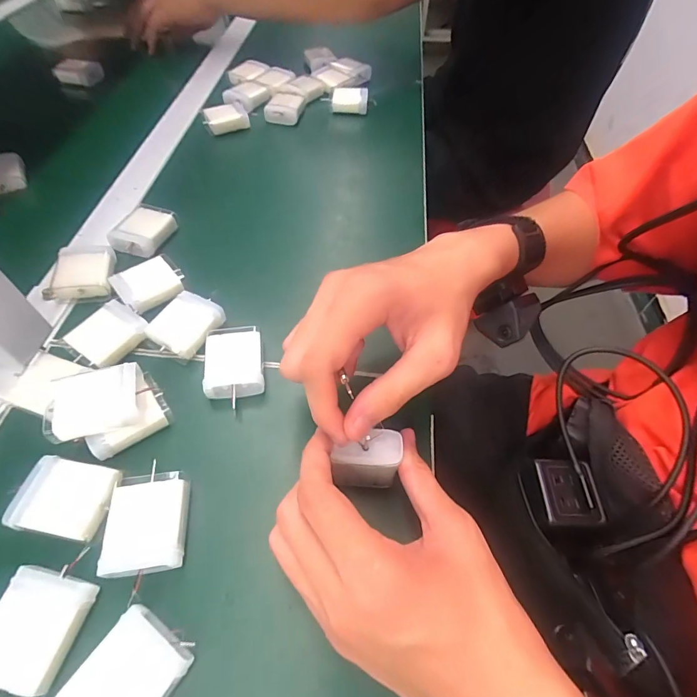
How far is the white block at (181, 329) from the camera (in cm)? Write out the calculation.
Edge pixels: (209, 299), (163, 348)
Physical size ≈ 5.3 cm
Size in pixels = √((209 - 163)² + (348 - 299)²) = 67 px
Focal length ≈ 390 px
Distance = focal length · physical size / size in pixels = 390 · 5.3 / 67 = 30.9 cm
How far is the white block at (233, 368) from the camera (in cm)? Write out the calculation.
Edge pixels: (236, 327), (235, 410)
Physical size ≈ 6.1 cm
Size in pixels = √((236 - 235)² + (410 - 327)²) = 83 px
Distance = focal length · physical size / size in pixels = 390 · 6.1 / 83 = 28.7 cm
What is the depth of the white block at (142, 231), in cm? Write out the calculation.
Edge pixels: (121, 253), (165, 209)
Physical size ≈ 5.7 cm
Size in pixels = √((165 - 121)² + (253 - 209)²) = 62 px
Distance = focal length · physical size / size in pixels = 390 · 5.7 / 62 = 35.9 cm
